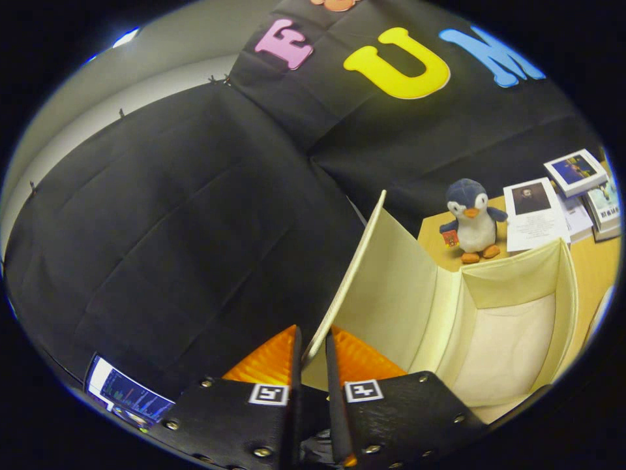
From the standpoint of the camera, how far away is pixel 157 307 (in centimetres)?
44.3

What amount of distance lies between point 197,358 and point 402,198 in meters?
1.03

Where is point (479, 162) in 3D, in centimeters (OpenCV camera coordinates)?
(59.5, -30.4, 55.0)

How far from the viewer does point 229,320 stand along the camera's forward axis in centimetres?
56.4

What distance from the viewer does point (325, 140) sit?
33.45 inches

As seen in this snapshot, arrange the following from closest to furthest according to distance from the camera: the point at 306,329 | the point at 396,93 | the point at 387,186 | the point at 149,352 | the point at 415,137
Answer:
the point at 149,352 < the point at 396,93 < the point at 415,137 < the point at 306,329 < the point at 387,186

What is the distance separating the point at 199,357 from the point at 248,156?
79.3 cm

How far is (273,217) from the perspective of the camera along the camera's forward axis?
0.74 m

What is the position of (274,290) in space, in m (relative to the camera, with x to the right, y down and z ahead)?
(-0.129, 0.216, 0.693)

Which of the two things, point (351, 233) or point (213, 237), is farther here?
point (351, 233)

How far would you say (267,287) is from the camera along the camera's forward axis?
67.4 centimetres

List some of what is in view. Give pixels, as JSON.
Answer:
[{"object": "box", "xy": [512, 340]}]

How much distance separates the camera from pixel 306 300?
2.523 feet

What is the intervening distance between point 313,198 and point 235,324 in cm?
61.9

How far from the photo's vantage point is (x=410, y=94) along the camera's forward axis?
1.694 feet

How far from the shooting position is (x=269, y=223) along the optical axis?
2.380 ft

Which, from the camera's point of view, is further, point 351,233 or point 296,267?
point 351,233

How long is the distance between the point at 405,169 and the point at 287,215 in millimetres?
512
